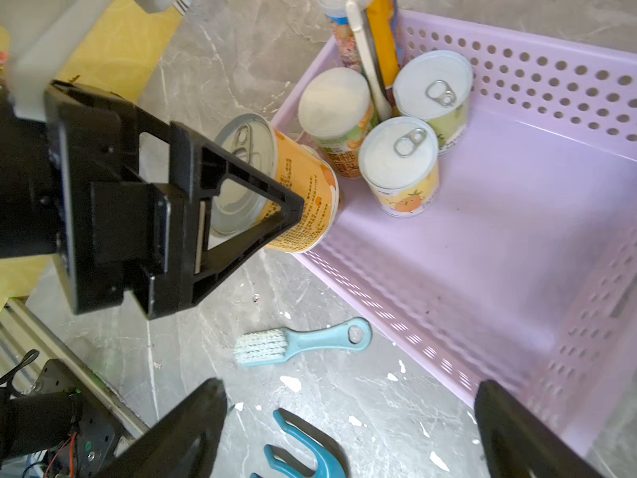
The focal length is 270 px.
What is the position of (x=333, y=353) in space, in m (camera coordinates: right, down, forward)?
(0.018, 0.114, 0.286)

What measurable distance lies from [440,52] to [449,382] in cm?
28.2

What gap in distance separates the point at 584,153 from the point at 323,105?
257mm

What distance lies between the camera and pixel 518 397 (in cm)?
20.8

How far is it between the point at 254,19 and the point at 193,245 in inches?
22.84

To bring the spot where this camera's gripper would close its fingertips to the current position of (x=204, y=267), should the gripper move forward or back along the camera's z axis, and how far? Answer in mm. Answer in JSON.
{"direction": "forward", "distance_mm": 23}

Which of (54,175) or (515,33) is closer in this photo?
(54,175)

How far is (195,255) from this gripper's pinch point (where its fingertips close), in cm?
7.3

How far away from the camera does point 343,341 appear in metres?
0.283

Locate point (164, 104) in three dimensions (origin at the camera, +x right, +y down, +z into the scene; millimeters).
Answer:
(-299, -247, 563)

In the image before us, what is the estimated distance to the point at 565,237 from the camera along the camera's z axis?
22.4 centimetres

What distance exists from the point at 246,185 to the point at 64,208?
5.9 centimetres

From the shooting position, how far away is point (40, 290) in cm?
54.1

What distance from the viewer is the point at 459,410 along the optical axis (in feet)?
0.739

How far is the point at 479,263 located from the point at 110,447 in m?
0.482

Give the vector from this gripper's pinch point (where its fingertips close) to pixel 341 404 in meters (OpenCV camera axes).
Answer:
(0.015, 0.104, 0.174)

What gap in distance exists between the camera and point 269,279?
0.346 metres

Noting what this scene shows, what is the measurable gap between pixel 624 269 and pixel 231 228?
276 mm

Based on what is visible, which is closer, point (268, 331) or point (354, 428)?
point (354, 428)

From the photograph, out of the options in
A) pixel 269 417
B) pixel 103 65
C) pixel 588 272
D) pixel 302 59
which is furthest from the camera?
pixel 103 65

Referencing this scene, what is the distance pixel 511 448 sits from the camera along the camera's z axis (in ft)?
0.231

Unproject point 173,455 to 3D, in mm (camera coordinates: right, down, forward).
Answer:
(-39, 55, 77)

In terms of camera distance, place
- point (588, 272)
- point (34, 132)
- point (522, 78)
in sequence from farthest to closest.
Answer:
point (522, 78), point (588, 272), point (34, 132)

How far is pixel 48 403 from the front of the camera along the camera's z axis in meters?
0.376

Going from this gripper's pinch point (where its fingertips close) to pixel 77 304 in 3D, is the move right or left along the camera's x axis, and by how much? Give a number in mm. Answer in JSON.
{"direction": "left", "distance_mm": 89}

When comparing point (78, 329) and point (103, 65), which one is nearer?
point (78, 329)

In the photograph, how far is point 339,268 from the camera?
1.003 ft
